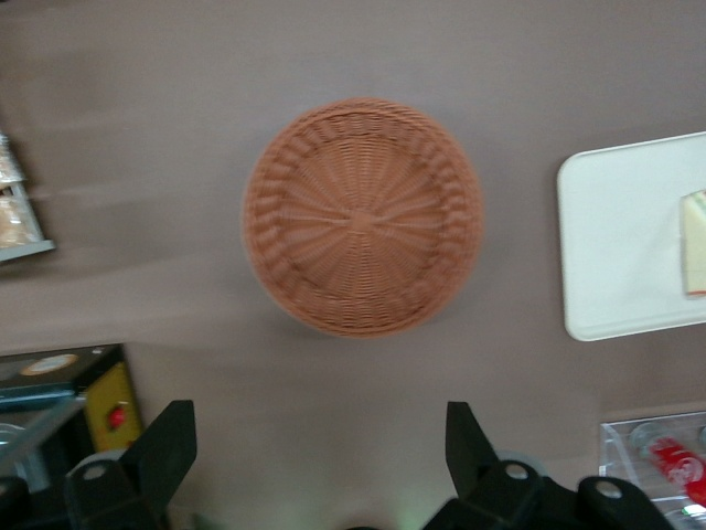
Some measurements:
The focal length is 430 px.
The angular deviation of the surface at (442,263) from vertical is 41°.
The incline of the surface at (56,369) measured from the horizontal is 90°.
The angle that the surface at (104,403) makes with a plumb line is 5°.
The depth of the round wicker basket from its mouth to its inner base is 4.4 cm.
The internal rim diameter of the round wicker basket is 27.5 cm.
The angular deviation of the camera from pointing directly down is 12°.
